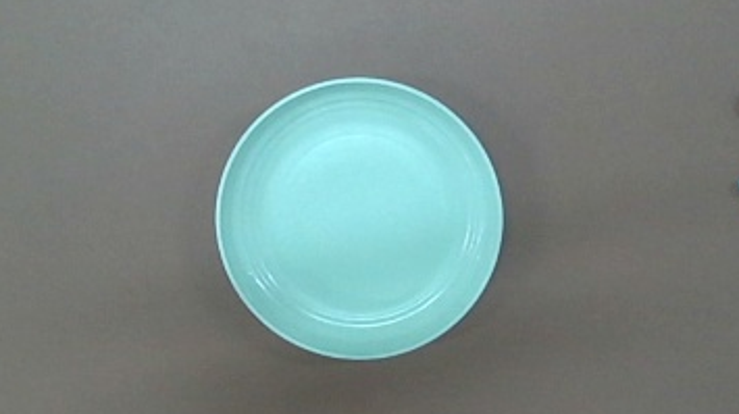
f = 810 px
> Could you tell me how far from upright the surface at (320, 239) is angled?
Approximately 89°
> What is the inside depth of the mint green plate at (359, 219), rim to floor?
Approximately 0.020m
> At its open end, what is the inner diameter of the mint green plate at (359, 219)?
Approximately 0.185m
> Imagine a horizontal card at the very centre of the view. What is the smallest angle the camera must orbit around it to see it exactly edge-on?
Approximately 82°
